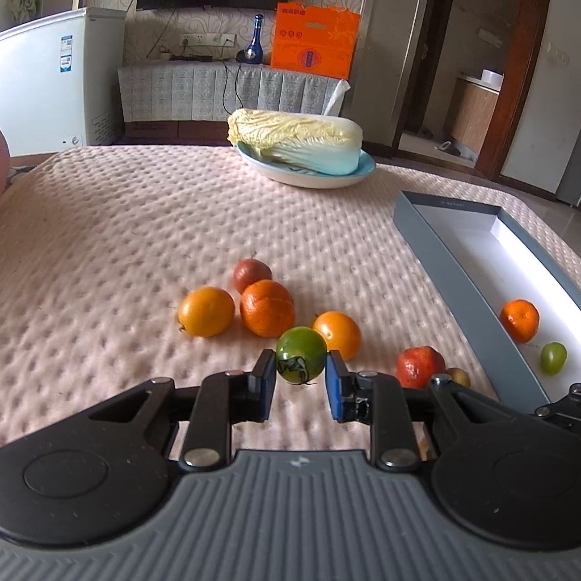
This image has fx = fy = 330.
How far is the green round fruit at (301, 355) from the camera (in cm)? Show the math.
Actual size: about 2.8 cm
Edges: (301, 326), (301, 384)
Size in pixels = 384 - 326 = 58 px
Distance from the camera = focal length * actual size / size in pixels = 330 * 2.8 / 58 = 15.9 cm
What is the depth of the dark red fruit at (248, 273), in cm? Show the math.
Actual size: about 2.8 cm
Edges: (232, 281), (266, 265)
Size in pixels = sqrt((266 - 232)^2 + (281 - 265)^2) = 38 px
Distance from the camera = focal length * actual size / size in pixels = 330 * 2.8 / 38 = 24.3 cm
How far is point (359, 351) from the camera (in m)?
0.234
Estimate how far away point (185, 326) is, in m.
0.207
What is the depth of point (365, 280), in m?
0.297
